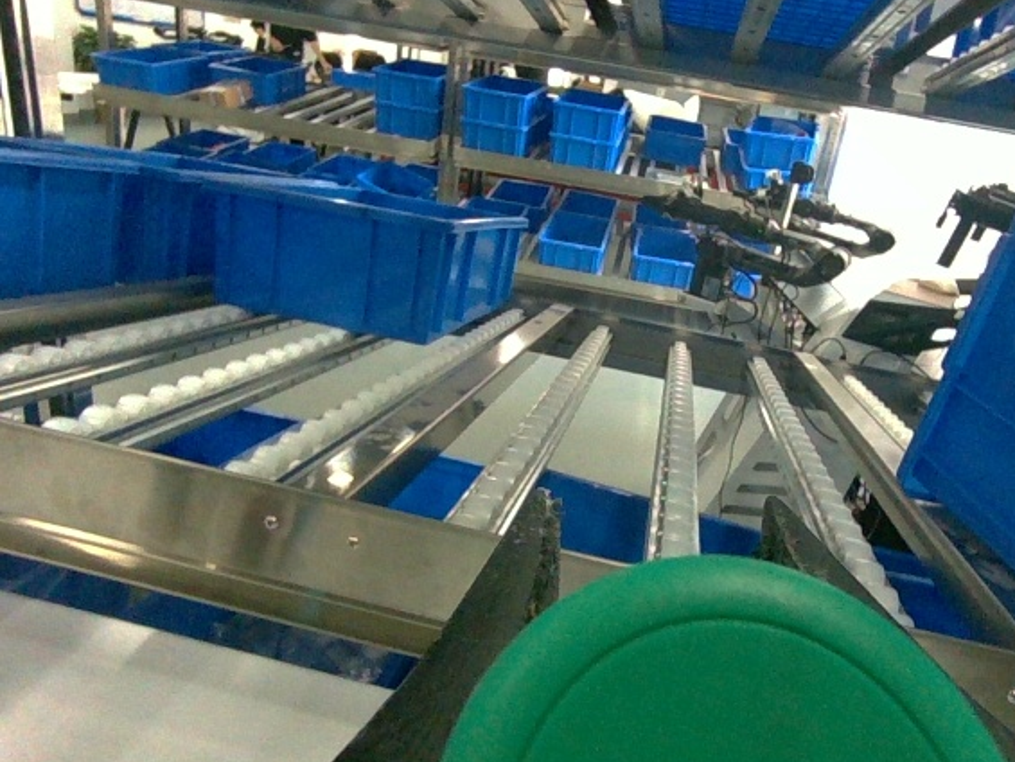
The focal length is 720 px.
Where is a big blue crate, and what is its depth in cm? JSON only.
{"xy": [408, 270], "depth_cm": 89.7}
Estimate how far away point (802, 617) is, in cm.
6.7
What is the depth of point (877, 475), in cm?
70.0
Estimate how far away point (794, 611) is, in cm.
6.7
